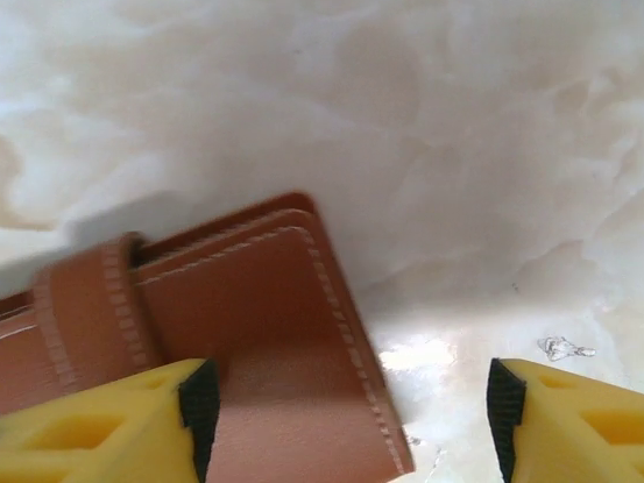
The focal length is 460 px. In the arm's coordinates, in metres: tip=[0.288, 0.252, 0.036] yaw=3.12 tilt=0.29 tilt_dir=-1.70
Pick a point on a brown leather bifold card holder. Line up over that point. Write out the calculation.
Brown leather bifold card holder: pixel (246, 290)
Where the gripper would land: (351, 356)
Offset right in the image ≈ -0.022 m
Offset up in the image ≈ 0.017 m
Image right, in the arm's axes = (cos(yaw), sin(yaw)) = (cos(3.12), sin(3.12)) = (-1.000, 0.022)
Image up, in the arm's axes = (-sin(yaw), cos(yaw)) = (-0.022, -1.000)
Move = offset right × image right + offset up × image up = -0.022 × (-1.000, 0.022) + 0.017 × (-0.022, -1.000) = (0.022, -0.017) m
Target = tip + move = (0.288, 0.252) + (0.022, -0.017) = (0.310, 0.235) m
Distance to move = √(0.022² + (-0.017)²) = 0.028 m
Lined up before the move (within 0.02 m)? 0.028 ≥ 0.02, so no
